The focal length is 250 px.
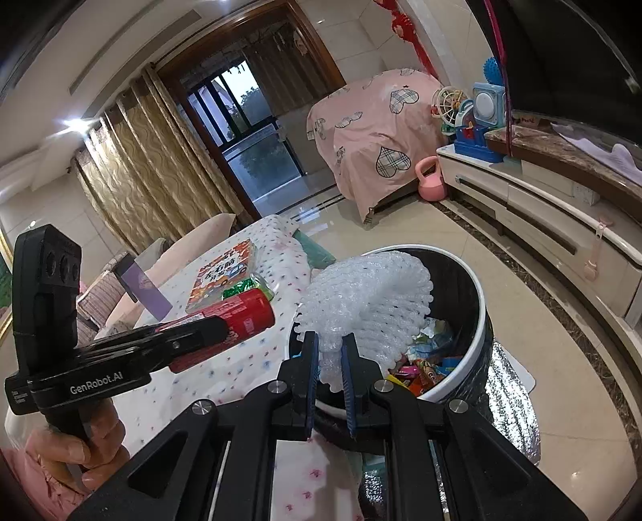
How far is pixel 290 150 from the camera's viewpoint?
3310 millimetres

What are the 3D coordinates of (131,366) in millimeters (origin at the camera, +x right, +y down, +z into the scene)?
(-89, 42, 81)

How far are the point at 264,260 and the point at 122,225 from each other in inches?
110.22

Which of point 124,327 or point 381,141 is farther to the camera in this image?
point 124,327

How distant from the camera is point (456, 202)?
4.018 ft

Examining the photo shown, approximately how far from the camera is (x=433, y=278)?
0.877 ft

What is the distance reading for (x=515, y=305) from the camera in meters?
0.627

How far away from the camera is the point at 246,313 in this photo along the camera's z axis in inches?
6.60

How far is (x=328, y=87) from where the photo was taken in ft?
8.931

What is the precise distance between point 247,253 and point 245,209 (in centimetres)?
205.8

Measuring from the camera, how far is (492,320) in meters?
0.646

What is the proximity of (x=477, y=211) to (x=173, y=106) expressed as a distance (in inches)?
101.98

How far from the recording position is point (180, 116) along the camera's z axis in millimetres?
1653

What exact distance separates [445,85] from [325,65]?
1256mm

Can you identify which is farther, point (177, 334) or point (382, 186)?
point (382, 186)

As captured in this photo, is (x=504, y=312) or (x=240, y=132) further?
(x=240, y=132)

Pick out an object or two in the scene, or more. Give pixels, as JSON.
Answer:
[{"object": "white foam net sleeve", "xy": [369, 296]}]

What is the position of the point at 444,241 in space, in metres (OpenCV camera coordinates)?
(0.548, -0.156, 1.042)
